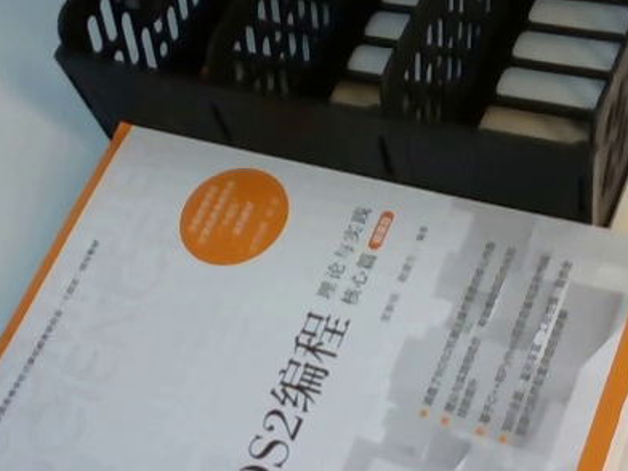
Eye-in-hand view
the spot at (572, 130) vs the spot at (313, 119) nearer	the spot at (313, 119)
the spot at (567, 5) depth	52.4 cm
depth of the spot at (455, 252)	40.3 cm
the spot at (189, 88) camera range	43.4 cm
